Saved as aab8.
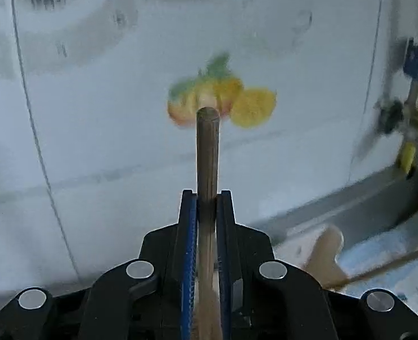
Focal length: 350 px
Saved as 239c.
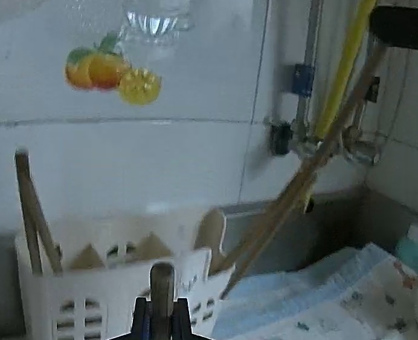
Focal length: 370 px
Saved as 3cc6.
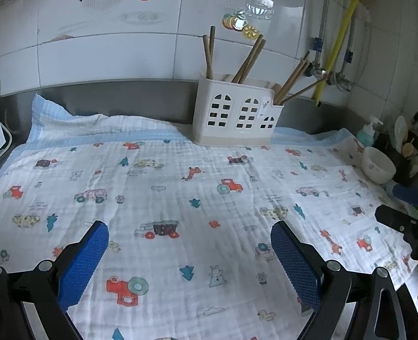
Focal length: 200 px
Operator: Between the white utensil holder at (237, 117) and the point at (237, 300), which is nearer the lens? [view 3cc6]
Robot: The point at (237, 300)
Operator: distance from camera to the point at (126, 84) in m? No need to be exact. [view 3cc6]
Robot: About 0.38 m
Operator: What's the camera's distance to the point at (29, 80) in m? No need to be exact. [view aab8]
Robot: About 0.20 m
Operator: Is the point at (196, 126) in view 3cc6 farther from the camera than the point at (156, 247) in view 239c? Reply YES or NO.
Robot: YES
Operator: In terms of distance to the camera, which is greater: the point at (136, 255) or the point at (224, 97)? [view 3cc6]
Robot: The point at (224, 97)
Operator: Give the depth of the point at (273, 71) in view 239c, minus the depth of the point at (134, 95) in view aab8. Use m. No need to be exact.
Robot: 0.22 m
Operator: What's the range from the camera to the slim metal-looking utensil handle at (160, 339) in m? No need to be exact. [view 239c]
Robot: About 0.11 m
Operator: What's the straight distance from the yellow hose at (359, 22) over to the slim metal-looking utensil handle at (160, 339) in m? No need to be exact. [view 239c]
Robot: About 0.47 m
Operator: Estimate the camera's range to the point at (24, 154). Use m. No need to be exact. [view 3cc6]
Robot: About 0.29 m
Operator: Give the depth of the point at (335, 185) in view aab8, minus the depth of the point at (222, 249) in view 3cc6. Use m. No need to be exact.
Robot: 0.18 m
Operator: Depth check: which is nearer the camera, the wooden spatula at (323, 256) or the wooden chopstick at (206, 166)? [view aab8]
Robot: The wooden chopstick
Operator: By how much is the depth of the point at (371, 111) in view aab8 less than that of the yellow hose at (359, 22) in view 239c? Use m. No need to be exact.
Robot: 0.06 m
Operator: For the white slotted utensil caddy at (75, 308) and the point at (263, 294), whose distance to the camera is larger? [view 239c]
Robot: The point at (263, 294)
